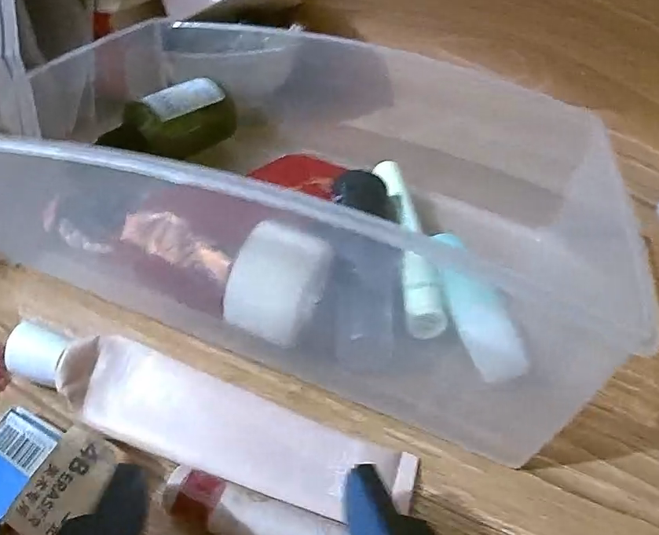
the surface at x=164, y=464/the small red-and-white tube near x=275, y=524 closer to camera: the small red-and-white tube near x=275, y=524
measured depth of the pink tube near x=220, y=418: 13.8 centimeters
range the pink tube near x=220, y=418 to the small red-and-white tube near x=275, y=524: 3.9 centimeters
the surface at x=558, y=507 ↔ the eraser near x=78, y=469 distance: 15.6 centimeters
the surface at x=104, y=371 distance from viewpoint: 14.3 centimeters
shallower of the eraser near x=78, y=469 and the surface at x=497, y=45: the eraser near x=78, y=469
